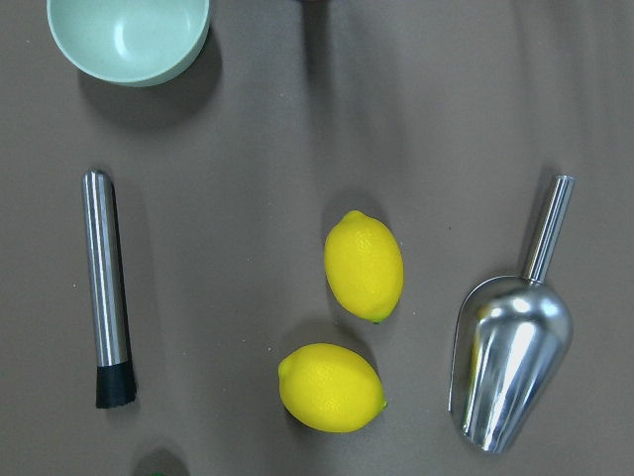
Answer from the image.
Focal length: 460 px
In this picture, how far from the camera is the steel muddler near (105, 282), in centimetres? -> about 40.0 centimetres
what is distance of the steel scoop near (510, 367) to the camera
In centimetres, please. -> about 38.3 centimetres
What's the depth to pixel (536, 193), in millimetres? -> about 414 millimetres
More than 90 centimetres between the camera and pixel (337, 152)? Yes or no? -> no
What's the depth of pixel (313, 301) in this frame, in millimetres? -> about 414 millimetres
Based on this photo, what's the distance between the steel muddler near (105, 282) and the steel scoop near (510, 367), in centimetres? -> about 35.4 centimetres
